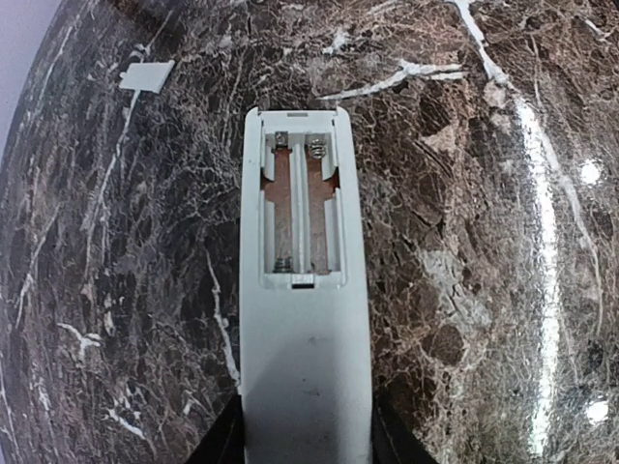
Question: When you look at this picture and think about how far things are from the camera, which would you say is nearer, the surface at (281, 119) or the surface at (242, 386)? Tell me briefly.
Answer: The surface at (242, 386) is closer to the camera.

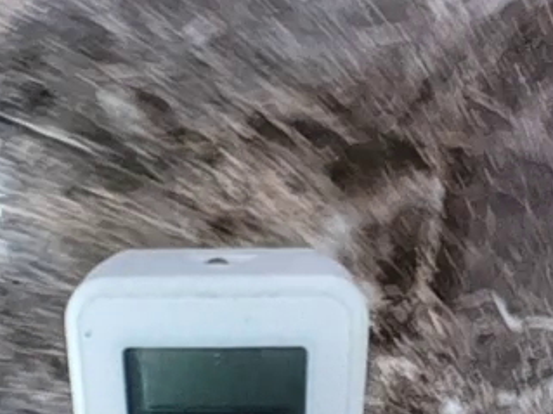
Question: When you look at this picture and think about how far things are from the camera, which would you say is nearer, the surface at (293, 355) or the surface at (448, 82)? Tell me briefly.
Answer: The surface at (293, 355) is closer to the camera.

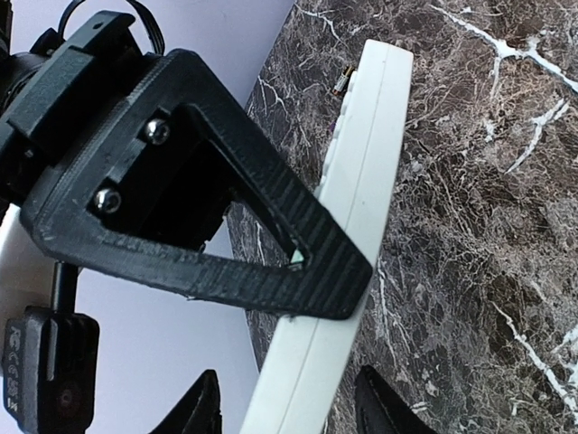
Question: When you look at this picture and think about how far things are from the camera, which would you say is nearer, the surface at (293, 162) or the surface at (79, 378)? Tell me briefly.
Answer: The surface at (79, 378) is closer to the camera.

